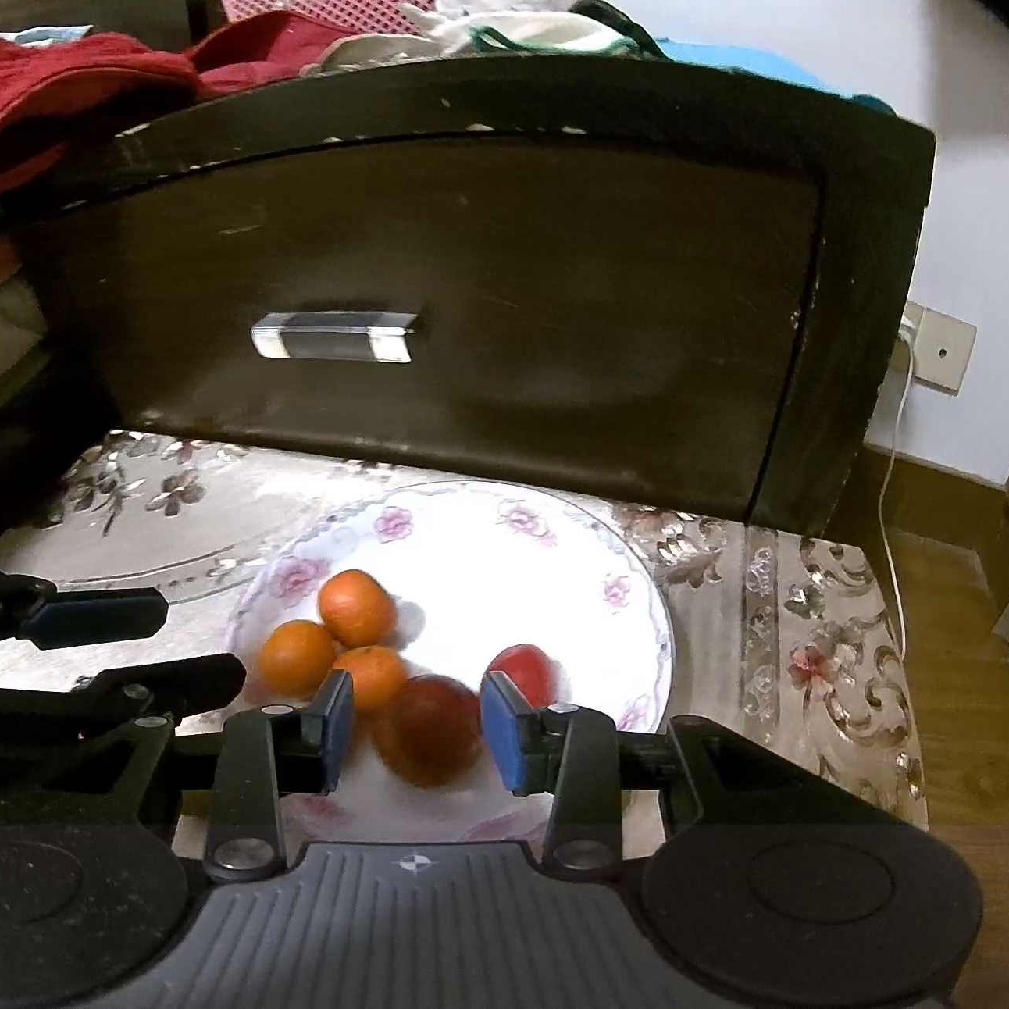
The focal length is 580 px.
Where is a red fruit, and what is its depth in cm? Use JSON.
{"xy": [525, 661], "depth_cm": 20.7}
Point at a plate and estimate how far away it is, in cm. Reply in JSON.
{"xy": [486, 566], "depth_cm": 27.0}
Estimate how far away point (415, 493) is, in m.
0.282
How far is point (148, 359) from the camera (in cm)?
35.5
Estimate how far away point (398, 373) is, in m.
0.295
